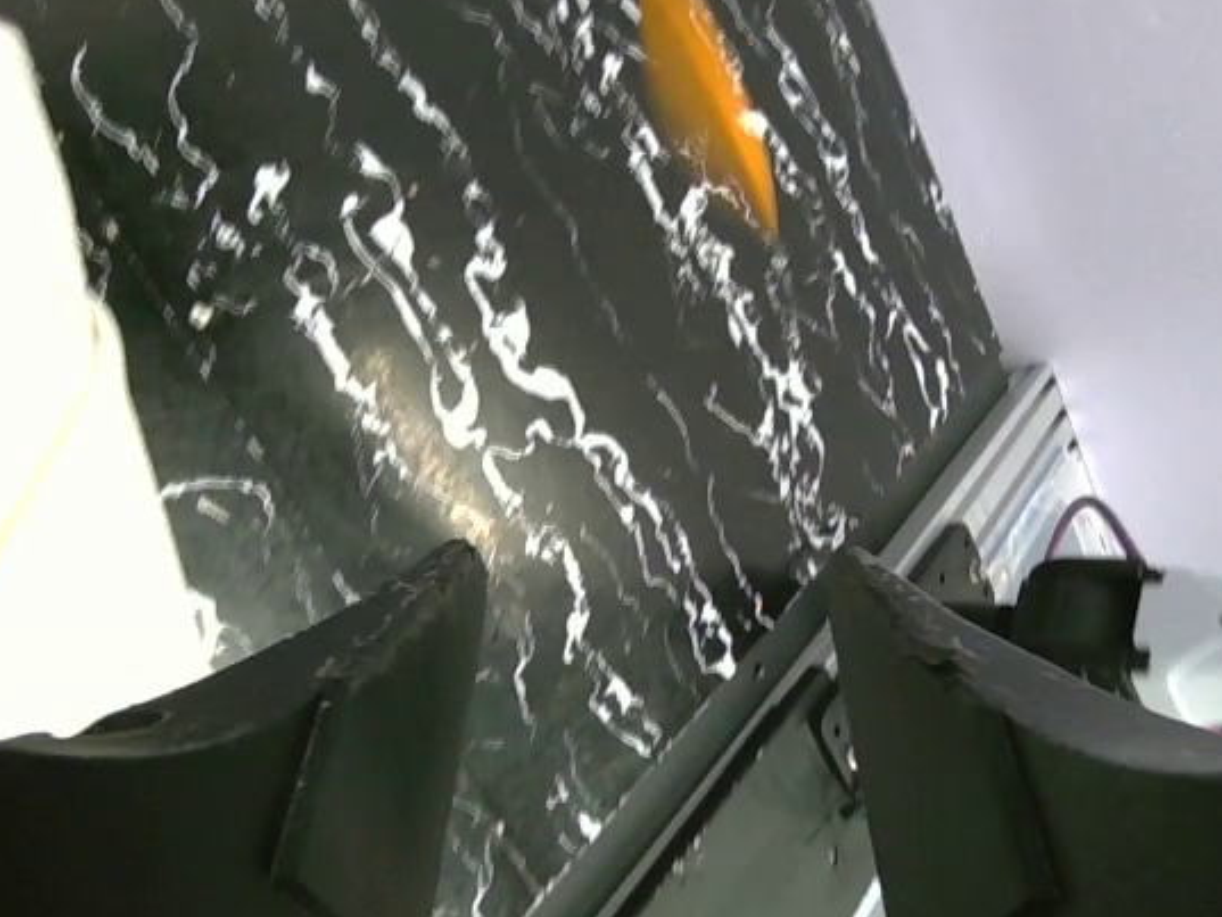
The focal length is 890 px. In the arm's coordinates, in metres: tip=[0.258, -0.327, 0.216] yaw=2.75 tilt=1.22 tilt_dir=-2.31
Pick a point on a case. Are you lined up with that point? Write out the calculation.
Case: pixel (35, 472)
Where the gripper would land if lowered straight down: (256, 605)
Offset right in the image ≈ -0.070 m
Offset up in the image ≈ 0.031 m
Image right, in the arm's axes = (cos(yaw), sin(yaw)) = (cos(2.75), sin(2.75)) = (-0.924, 0.382)
Image up, in the arm's axes = (-sin(yaw), cos(yaw)) = (-0.382, -0.924)
Move = offset right × image right + offset up × image up = -0.070 × (-0.924, 0.382) + 0.031 × (-0.382, -0.924) = (0.053, -0.055) m
New position = tip + move = (0.258, -0.327) + (0.053, -0.055) = (0.311, -0.382) m
Distance to move = √(0.053² + (-0.055)²) = 0.076 m
Lined up (within 0.02 m)? 0.076 ≥ 0.02, so no
